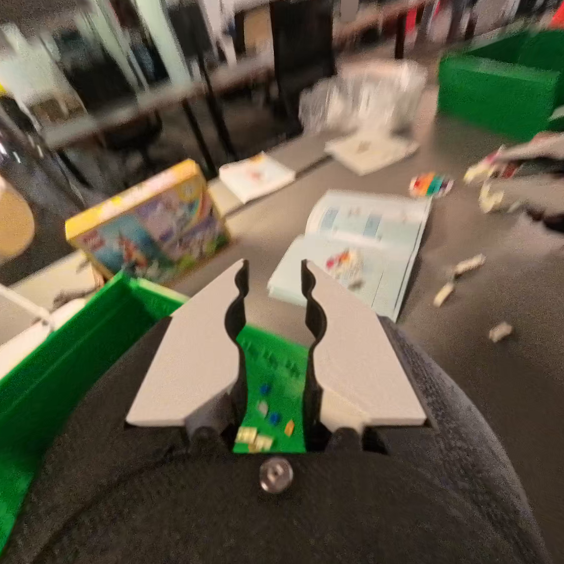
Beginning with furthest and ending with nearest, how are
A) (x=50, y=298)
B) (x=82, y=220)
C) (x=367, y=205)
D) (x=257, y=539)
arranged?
(x=50, y=298), (x=367, y=205), (x=82, y=220), (x=257, y=539)

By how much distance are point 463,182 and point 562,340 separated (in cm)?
29.7

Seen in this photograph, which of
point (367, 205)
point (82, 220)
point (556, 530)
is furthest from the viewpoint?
point (367, 205)

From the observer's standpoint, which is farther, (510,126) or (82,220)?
(510,126)

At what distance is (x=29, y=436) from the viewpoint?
10.81 inches

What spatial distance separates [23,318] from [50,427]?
295 millimetres

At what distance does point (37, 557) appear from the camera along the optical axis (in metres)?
0.04

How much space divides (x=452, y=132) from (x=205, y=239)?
1.812 ft

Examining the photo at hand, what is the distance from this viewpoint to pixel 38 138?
54.5cm

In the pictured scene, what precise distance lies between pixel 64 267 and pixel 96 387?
64.4cm

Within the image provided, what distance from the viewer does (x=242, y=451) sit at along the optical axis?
25.7 centimetres

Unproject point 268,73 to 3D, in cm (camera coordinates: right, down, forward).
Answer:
(-10.8, -163.6, 217.4)

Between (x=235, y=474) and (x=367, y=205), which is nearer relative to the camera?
(x=235, y=474)

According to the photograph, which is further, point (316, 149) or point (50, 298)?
point (316, 149)

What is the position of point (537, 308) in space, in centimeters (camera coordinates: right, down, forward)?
(27.0, 2.9, 28.9)

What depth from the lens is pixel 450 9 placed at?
3.96 metres

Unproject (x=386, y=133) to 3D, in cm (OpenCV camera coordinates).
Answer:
(22.9, -32.6, 61.0)

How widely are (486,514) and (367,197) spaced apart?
0.47 meters

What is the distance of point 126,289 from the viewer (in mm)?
330

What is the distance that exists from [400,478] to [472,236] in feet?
1.36

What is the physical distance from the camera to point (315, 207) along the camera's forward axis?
18.15 inches

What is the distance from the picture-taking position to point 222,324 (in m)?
0.09

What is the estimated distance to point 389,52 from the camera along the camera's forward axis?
398.7 cm
